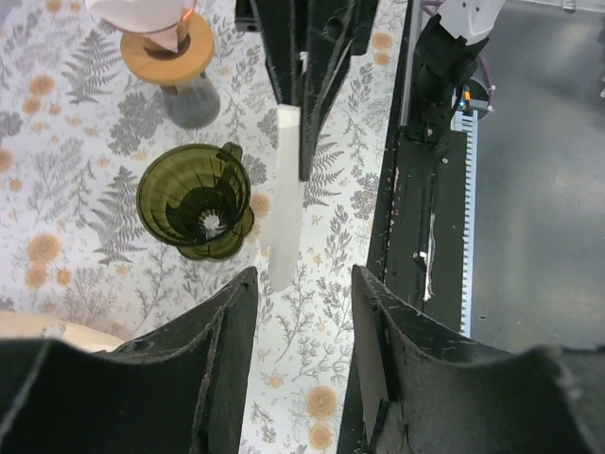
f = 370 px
Looking at this photo, what's the depth of the spot at pixel (x=524, y=161) in inches? Just the number.

23.8

Estimate depth: the spot at pixel (x=78, y=59). Give it in inches. Just the number.

25.2

How far back from the lens is the spot at pixel (x=51, y=240) in inches? Just the number.

21.2

Give the depth of the spot at pixel (x=391, y=134) relative to the camera. Give it in inches. Just the number.

24.2

Out of the spot at pixel (x=234, y=130) and the spot at pixel (x=125, y=41), which one is the farther away?

spot at pixel (x=234, y=130)

